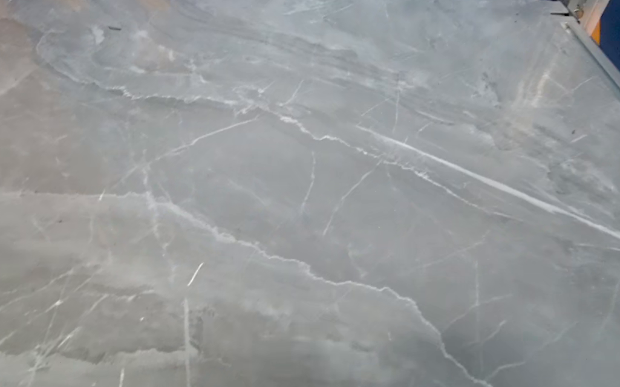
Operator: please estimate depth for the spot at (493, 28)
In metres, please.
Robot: Maybe 0.336 m.
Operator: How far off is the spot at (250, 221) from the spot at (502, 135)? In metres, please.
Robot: Roughly 0.167 m.
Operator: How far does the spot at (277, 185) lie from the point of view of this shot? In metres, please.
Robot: Maybe 0.226 m.
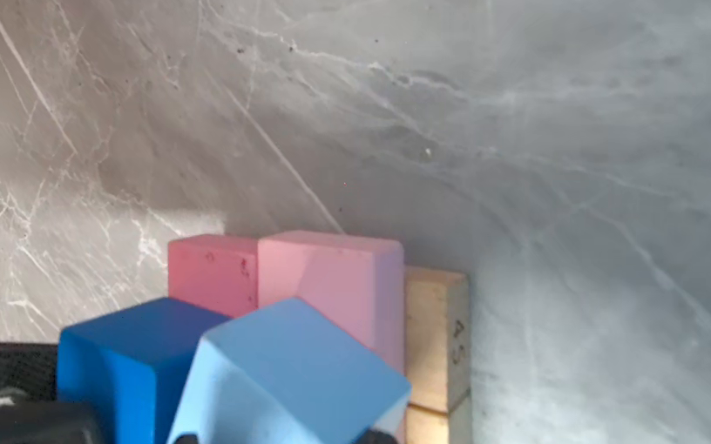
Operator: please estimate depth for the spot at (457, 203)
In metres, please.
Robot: Maybe 0.140 m.
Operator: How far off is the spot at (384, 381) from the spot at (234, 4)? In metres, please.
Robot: Roughly 0.109 m.
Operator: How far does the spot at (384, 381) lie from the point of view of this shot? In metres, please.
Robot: Maybe 0.113 m.
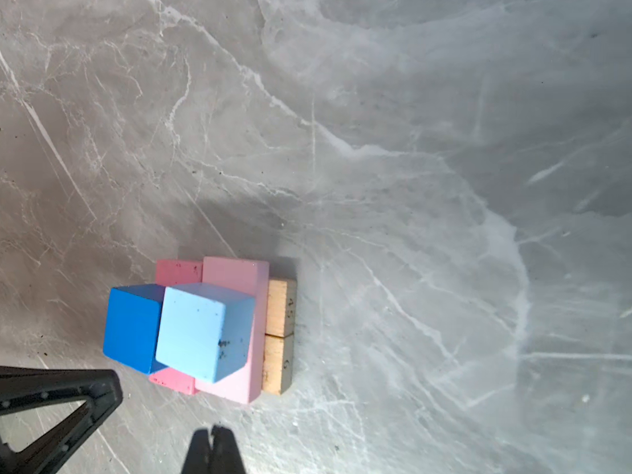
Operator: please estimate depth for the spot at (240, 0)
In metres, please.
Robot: Maybe 0.213 m.
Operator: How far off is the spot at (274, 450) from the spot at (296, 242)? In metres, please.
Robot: Roughly 0.099 m.
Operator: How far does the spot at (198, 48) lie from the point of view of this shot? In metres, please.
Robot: Maybe 0.220 m.
